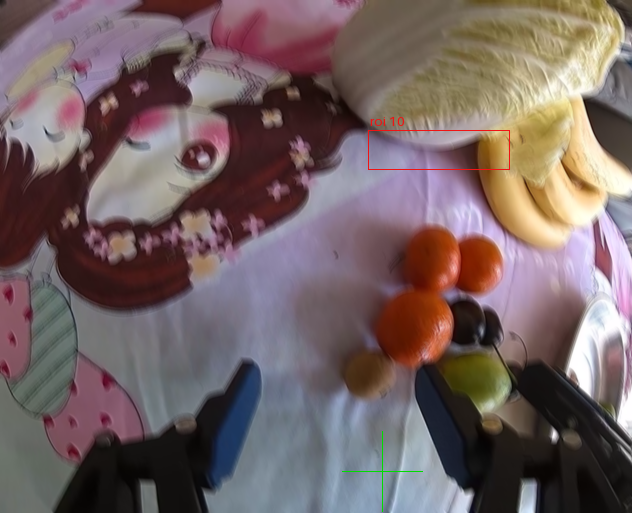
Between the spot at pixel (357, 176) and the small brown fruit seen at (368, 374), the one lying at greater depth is the spot at pixel (357, 176).
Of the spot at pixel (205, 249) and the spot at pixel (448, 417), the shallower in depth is the spot at pixel (448, 417).
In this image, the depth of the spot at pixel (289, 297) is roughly 14.5 cm.
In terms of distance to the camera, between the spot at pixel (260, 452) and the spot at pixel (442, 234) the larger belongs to the spot at pixel (442, 234).
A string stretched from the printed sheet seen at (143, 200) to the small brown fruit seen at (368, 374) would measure 14.7 cm.
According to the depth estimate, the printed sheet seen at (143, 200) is 13.7 cm from the camera.
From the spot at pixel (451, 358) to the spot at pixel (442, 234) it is 7.2 cm.
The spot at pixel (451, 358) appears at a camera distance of 15.1 cm.
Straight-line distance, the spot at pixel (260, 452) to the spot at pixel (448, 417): 9.6 cm.
